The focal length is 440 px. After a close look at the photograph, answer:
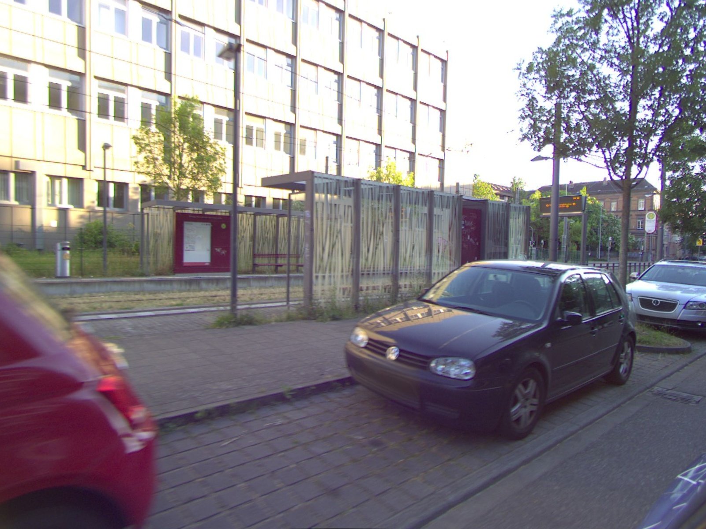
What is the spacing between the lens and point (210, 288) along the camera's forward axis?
614 inches

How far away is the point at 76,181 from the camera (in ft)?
74.8

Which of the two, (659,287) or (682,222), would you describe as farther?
(682,222)

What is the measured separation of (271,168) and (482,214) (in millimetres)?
20878

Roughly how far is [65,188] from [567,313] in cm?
2520

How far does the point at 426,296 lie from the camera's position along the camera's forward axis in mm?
5086

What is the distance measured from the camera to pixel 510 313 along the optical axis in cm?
421

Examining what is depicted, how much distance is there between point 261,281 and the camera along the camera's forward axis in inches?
681

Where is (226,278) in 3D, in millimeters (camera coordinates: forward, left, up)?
(16323, 4749, -501)

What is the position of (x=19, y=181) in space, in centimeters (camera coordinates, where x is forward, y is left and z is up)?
(2108, 1647, 393)

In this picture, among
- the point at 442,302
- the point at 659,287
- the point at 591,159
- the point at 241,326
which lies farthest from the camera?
the point at 659,287

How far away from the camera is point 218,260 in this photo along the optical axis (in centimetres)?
1811

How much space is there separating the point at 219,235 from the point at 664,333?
15255 mm

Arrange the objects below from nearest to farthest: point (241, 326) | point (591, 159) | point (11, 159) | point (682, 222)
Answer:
1. point (241, 326)
2. point (591, 159)
3. point (682, 222)
4. point (11, 159)

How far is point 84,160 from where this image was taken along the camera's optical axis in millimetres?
22521

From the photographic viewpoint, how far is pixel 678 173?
17.1 metres

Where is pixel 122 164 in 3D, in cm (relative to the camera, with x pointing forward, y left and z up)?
(2374, 1272, 531)

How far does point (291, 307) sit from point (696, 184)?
15932 mm

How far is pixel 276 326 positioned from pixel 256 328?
13.0 inches

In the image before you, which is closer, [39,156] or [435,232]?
[435,232]

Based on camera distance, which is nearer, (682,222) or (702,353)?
(702,353)

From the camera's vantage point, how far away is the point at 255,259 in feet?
76.6

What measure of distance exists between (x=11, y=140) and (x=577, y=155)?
79.7ft
